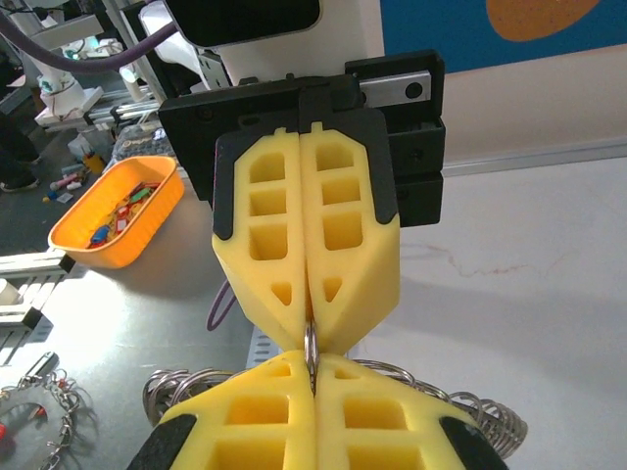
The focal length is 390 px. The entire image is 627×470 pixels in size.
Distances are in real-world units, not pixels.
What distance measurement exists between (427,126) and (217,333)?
0.455 meters

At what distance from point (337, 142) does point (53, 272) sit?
745 mm

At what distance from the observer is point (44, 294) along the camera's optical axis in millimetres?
659

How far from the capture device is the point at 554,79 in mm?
612

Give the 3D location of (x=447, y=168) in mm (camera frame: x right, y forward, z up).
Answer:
(232, 658, 113)

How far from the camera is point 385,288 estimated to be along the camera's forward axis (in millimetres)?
100

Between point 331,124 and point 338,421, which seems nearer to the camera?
point 338,421

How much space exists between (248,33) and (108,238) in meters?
0.682

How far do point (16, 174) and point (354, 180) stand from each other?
335.3cm

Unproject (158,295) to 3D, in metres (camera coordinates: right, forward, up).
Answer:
(-0.239, 0.598, -0.094)

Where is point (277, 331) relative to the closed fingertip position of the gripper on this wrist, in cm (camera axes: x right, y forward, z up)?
(-1.0, 0.1, 1.0)

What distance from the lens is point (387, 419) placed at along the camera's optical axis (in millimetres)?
73

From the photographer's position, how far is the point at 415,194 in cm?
15.2

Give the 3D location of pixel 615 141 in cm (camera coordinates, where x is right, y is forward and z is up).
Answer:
(50.9, 63.8, 15.7)

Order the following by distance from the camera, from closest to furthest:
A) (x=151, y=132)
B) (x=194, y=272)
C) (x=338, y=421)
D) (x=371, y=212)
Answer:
1. (x=338, y=421)
2. (x=371, y=212)
3. (x=194, y=272)
4. (x=151, y=132)

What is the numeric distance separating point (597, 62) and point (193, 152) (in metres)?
0.700

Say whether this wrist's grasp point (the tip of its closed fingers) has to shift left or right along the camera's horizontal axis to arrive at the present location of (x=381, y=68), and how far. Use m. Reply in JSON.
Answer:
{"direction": "right", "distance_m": 0.024}

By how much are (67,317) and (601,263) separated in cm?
76.8

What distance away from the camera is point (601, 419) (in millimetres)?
367

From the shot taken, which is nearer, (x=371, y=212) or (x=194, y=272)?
(x=371, y=212)

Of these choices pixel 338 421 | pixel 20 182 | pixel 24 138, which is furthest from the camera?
pixel 24 138

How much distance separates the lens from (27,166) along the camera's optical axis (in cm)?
282.2

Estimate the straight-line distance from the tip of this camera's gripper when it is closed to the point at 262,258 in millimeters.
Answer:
34

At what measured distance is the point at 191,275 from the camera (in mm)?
612

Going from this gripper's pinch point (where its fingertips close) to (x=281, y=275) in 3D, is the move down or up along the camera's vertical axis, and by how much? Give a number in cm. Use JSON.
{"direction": "up", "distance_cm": 2.4}

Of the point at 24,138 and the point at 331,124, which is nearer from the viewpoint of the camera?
the point at 331,124

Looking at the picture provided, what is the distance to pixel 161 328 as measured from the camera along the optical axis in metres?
0.553
